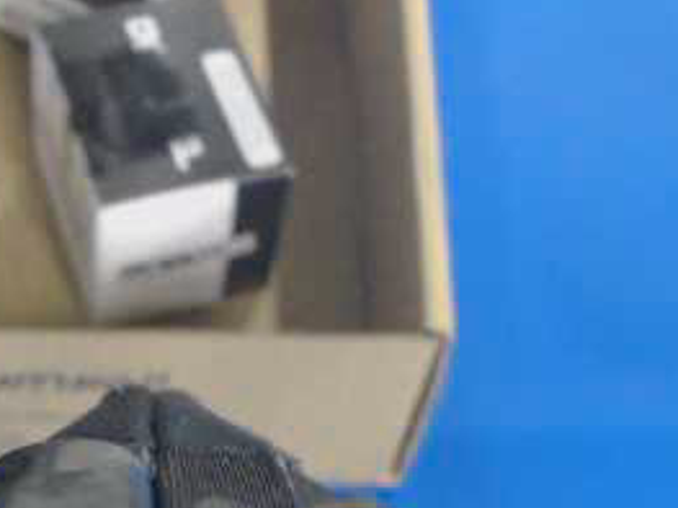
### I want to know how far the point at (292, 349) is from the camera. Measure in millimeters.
358 millimeters

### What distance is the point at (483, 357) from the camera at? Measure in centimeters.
44.1 centimeters

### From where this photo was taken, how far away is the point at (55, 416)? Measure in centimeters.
37.7 centimeters

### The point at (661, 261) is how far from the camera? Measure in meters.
0.467 meters

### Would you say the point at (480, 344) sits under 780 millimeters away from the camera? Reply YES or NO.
YES

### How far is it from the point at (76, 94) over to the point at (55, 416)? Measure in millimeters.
81 millimeters

